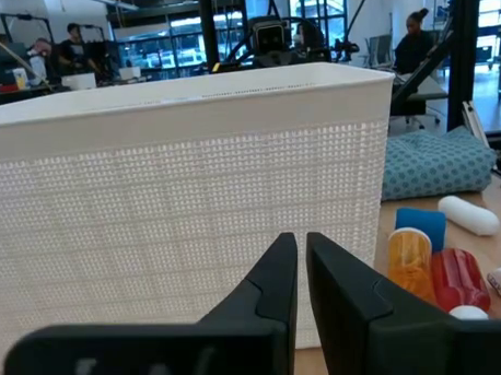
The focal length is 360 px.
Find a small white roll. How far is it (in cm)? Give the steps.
Pixel: (472, 217)
Endpoints: (439, 201), (498, 230)
Size in the image = √((498 − 439)² + (230 − 201)²) = 66 px
Physical size ≈ 7.9 cm
Distance = focal length × physical size / size in the image = 360 × 7.9 / 66 = 43.1 cm
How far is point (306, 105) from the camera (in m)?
0.213
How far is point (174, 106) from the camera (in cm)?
21.1
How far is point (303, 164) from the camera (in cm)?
23.0
